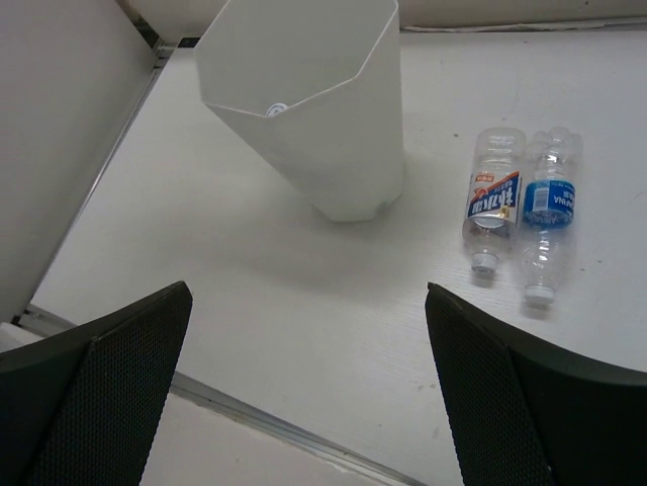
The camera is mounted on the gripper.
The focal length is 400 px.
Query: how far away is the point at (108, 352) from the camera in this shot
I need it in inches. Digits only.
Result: 3.7
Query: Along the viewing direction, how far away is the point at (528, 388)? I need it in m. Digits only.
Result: 0.075
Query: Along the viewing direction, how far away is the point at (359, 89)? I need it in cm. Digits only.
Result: 35.8
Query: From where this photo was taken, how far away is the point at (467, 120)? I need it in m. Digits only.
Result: 0.620
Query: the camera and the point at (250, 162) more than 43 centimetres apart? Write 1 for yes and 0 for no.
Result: 1
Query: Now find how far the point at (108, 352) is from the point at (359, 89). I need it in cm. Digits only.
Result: 32.4
